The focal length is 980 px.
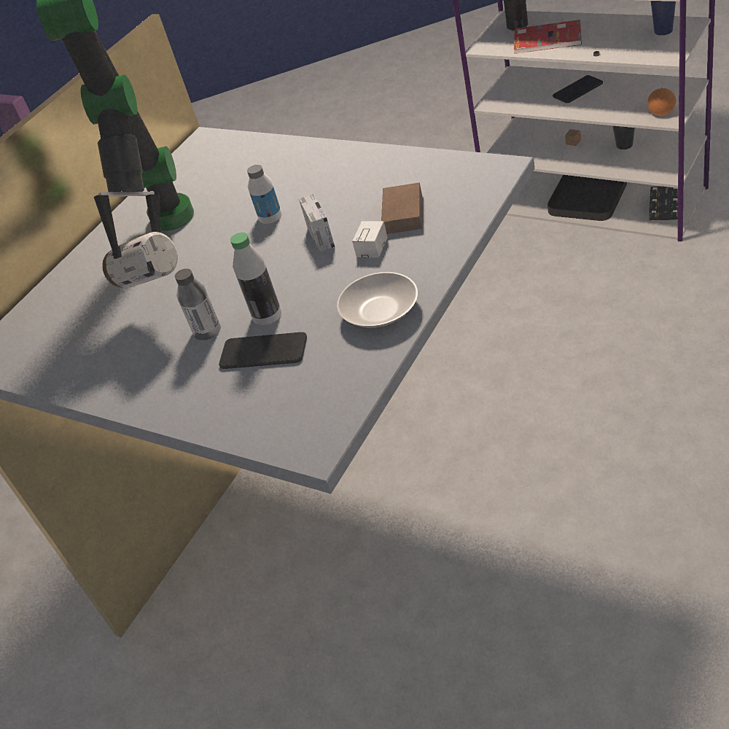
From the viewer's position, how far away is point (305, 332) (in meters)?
1.67

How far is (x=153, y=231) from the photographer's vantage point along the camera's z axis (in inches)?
69.01

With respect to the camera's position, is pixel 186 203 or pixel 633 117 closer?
pixel 186 203

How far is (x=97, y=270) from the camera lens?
6.420 ft

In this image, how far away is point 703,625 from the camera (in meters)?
2.13

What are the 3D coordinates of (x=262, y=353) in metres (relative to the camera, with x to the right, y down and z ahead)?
(-0.172, -0.018, 1.653)

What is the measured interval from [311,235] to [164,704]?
1155mm

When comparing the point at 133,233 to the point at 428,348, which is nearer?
the point at 133,233

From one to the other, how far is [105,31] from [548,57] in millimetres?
2153

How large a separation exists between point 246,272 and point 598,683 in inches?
46.00

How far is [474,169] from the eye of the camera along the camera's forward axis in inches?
76.20

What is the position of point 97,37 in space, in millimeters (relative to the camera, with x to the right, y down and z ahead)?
(-453, -554, 1663)

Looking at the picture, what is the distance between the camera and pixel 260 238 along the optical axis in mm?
1917

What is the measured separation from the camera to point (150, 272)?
1.66 meters

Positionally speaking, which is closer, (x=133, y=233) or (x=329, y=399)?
(x=329, y=399)

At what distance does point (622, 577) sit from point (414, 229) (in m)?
0.99

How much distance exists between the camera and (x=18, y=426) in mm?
2003
